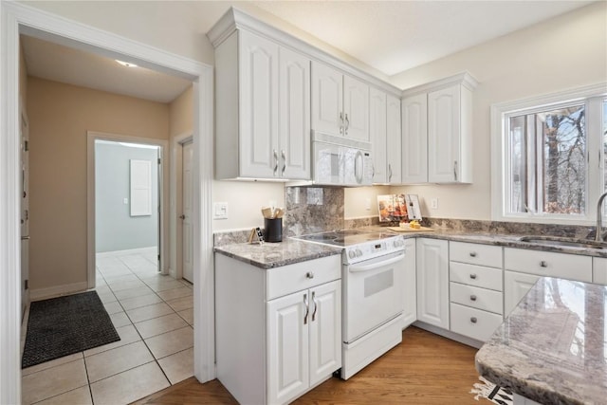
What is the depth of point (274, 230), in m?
2.238
